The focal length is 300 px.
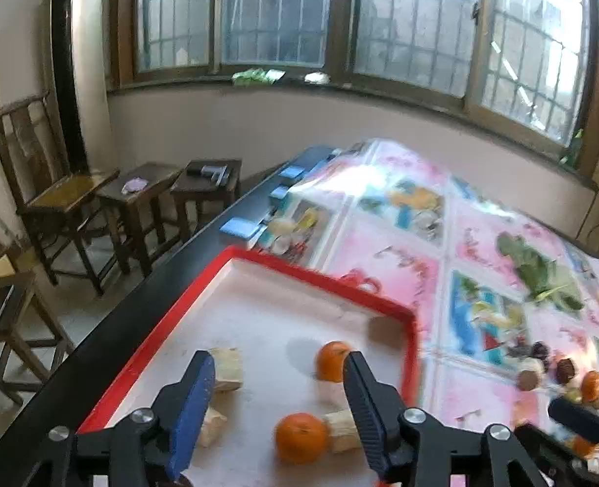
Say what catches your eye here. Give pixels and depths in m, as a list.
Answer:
- worktop [468, 262]: 0.368 m

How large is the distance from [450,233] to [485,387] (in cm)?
22.5

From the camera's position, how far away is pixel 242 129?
1.394 metres

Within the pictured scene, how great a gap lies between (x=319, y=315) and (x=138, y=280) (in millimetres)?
1314

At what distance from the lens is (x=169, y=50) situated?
1.479 m

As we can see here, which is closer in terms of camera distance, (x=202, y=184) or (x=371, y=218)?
(x=371, y=218)

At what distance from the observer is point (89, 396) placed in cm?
18.4

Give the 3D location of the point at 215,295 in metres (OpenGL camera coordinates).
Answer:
(-0.082, -0.050, -0.283)

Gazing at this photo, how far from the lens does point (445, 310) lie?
310 mm

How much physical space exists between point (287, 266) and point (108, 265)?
55.05 inches

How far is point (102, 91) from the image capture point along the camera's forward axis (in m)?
1.300

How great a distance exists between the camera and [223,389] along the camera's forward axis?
197 mm

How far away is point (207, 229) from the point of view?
38.8 cm

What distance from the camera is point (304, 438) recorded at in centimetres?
16.1

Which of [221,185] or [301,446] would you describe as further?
[221,185]

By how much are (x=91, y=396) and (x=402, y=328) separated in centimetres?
29.0

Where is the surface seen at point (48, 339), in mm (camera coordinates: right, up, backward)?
(-963, -337, -819)

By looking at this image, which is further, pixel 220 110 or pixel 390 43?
pixel 220 110
